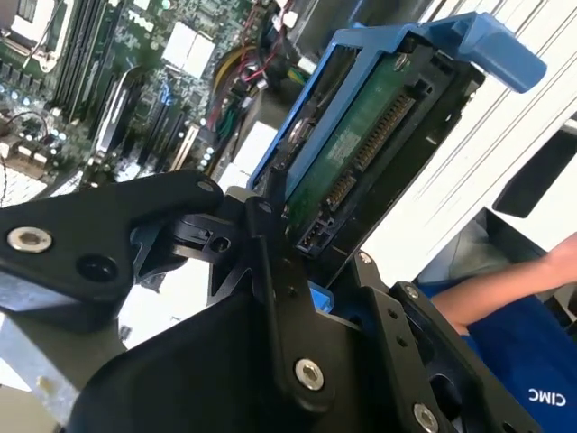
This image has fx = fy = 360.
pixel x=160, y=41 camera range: 37.9 cm
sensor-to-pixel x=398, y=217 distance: 52.9 cm
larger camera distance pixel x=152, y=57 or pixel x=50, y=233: pixel x=152, y=57
